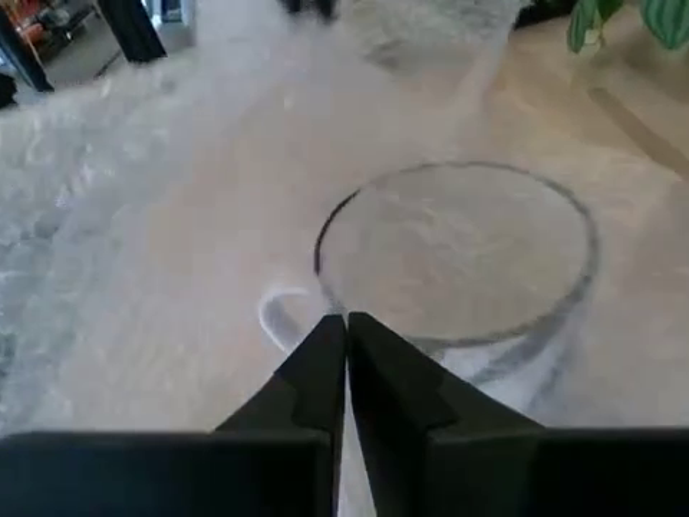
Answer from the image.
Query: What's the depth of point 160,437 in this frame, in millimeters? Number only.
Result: 33
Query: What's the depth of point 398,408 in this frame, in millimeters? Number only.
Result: 68
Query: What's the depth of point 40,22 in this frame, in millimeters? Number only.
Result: 3515
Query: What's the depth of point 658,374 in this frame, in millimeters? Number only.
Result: 206
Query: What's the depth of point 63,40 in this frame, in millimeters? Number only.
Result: 3709
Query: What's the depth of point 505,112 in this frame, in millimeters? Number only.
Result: 395
